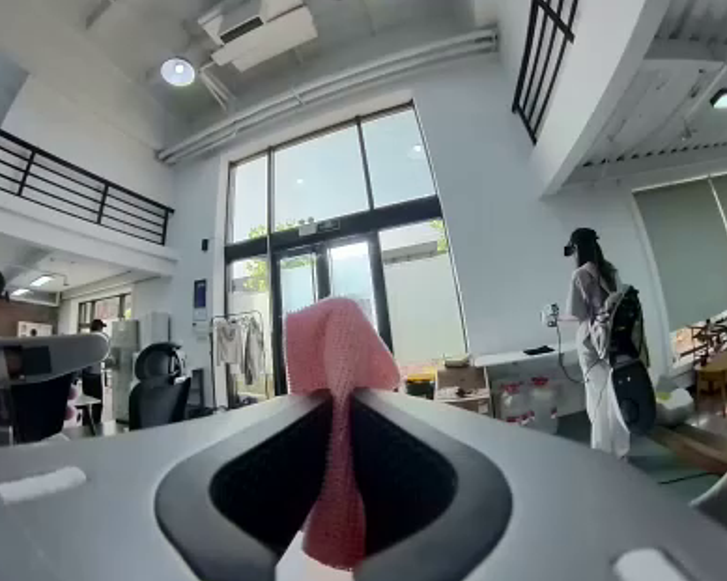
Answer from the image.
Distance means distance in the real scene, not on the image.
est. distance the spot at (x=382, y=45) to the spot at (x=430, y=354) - 15 ft
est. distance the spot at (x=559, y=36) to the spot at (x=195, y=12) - 16 ft
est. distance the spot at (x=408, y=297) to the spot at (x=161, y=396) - 9 ft
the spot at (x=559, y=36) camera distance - 5 ft
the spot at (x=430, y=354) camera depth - 11 ft
